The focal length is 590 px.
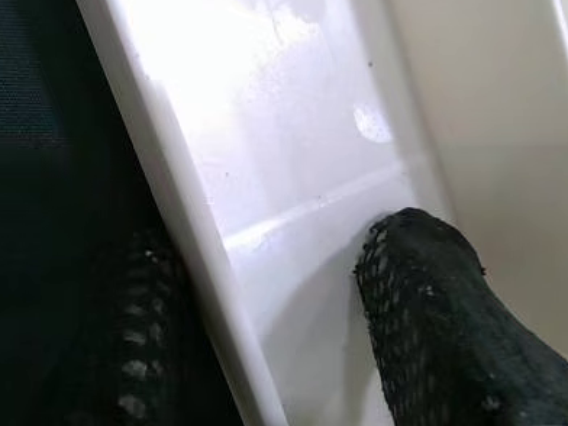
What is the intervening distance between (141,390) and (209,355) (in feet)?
0.10

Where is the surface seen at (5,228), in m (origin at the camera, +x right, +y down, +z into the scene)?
(-0.044, 0.002, 0.088)

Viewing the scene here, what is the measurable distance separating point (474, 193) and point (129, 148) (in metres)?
0.06

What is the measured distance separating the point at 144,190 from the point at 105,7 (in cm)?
2.8

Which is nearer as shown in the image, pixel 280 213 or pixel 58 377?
pixel 58 377

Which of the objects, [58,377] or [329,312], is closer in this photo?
[58,377]

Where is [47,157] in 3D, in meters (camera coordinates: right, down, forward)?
(-0.037, -0.009, 0.088)

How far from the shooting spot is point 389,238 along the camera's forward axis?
97 mm

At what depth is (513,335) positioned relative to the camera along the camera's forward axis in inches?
2.59

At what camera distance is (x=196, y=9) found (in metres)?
0.10

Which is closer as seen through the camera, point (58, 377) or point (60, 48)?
point (58, 377)

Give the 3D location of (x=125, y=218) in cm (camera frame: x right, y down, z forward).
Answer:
(-2.5, 0.1, 9.2)

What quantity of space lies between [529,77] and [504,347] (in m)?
0.05

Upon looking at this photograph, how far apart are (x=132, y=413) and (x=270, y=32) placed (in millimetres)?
67

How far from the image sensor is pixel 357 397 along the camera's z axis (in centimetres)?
10.6

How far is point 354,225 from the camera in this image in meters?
0.11

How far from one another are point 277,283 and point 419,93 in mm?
44

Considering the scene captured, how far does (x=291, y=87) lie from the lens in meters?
0.10

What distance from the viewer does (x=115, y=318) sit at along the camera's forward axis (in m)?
0.07

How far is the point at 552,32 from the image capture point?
0.09 metres

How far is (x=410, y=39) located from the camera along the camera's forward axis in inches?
4.27
